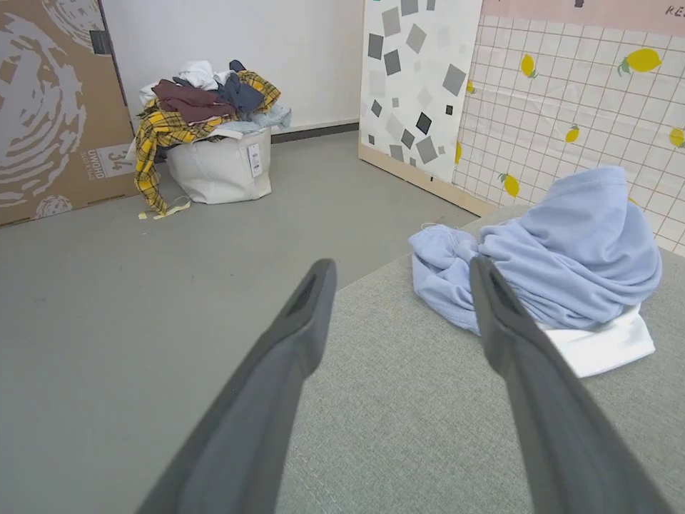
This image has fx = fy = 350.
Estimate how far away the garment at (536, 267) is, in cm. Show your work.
Physical size ≈ 20.9 cm
Endpoints: (429, 306), (650, 228)
Size in pixels = √((650 - 429)² + (306 - 228)²) = 234 px
Distance from the camera = focal length · physical size / size in pixels = 350 · 20.9 / 234 = 31.3 cm
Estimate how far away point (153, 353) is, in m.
0.752
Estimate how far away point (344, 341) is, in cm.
31.3
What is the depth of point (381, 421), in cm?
24.7
